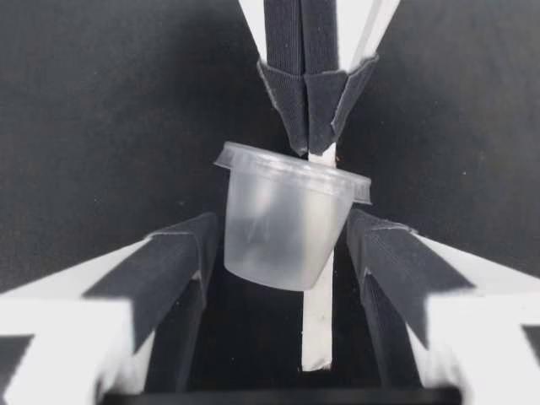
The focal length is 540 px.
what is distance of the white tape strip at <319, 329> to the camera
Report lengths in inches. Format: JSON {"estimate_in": 6.4}
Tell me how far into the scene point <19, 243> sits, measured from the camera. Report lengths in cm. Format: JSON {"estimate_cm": 16.9}
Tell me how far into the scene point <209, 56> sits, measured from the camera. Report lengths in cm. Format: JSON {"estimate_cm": 18.7}
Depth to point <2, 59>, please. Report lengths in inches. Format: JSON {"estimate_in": 7.3}
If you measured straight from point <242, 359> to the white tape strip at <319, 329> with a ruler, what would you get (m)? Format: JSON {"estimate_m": 0.025}
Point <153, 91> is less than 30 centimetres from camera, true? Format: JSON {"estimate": true}
